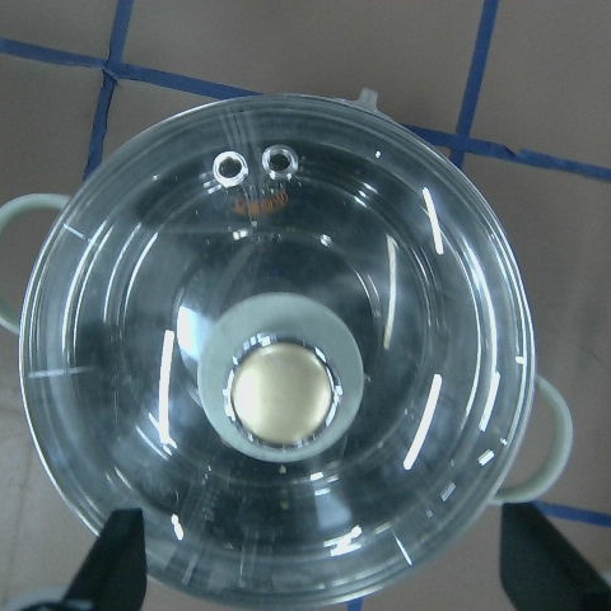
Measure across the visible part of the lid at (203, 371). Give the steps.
Actual size ≈ 23.6 cm
Endpoints: (30, 417), (521, 288)
Size in pixels = √((521 − 30)² + (417 − 288)²) = 508 px
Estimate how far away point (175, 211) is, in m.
0.296
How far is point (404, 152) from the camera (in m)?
0.276
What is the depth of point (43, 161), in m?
0.402
